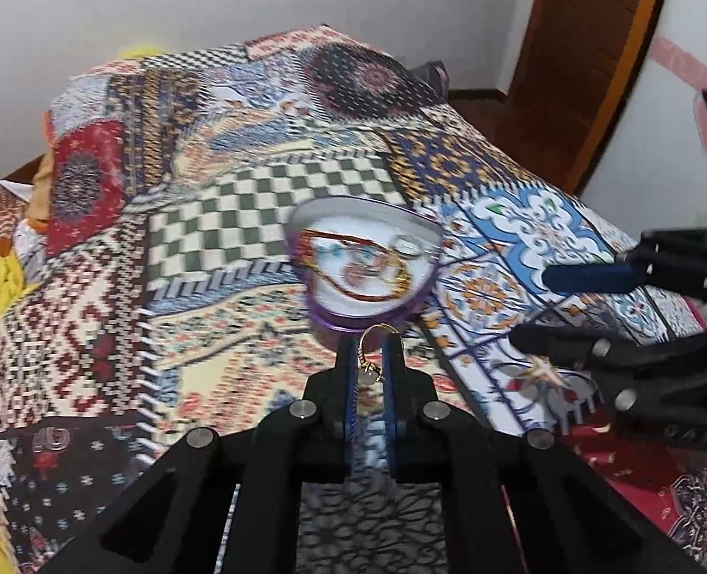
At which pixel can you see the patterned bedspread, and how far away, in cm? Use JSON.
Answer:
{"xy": [241, 346], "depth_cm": 17.9}

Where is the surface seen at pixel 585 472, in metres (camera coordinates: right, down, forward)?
(0.050, 0.042, 0.052)

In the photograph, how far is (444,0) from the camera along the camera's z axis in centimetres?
117.3

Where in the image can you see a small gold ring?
[372, 340]

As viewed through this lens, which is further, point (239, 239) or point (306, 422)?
point (239, 239)

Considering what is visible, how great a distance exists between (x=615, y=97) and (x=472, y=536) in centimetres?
125.8

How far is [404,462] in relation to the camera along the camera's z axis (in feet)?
0.22

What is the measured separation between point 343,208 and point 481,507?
0.20 m

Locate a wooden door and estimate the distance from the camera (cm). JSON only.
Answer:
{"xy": [590, 46], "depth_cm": 104.9}

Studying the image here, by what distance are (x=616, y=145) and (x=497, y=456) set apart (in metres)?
1.27

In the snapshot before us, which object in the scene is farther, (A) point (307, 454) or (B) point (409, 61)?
(B) point (409, 61)

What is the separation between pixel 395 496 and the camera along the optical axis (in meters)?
0.13

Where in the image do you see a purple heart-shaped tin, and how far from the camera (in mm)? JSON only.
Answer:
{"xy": [350, 321], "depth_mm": 163}

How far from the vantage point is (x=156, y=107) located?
0.42 m

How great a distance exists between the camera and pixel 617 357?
0.09 meters

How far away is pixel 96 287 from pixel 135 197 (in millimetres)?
264

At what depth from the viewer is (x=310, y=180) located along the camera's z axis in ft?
0.87

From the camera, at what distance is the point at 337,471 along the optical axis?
7.0 centimetres

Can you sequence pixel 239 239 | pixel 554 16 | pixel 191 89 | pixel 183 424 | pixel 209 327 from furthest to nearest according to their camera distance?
pixel 554 16, pixel 191 89, pixel 239 239, pixel 209 327, pixel 183 424

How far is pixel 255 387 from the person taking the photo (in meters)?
0.16

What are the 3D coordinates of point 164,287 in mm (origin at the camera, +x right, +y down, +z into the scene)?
(-127, 3, 199)
